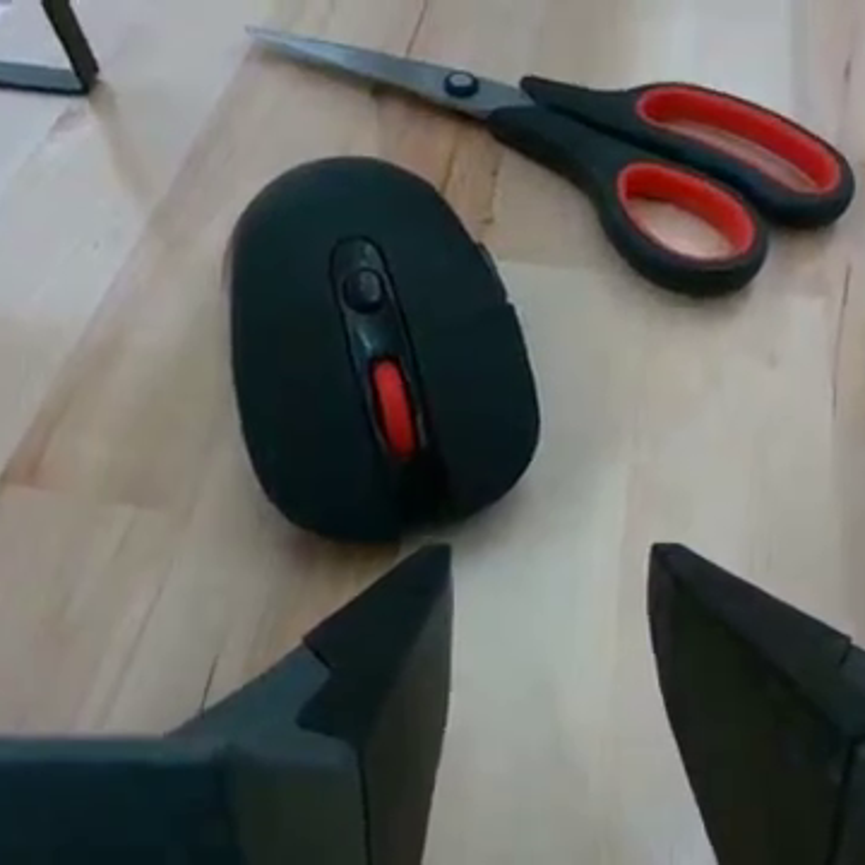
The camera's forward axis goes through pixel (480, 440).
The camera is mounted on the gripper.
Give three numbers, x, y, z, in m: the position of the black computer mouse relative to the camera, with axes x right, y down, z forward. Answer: [-0.019, -0.013, 0.151]
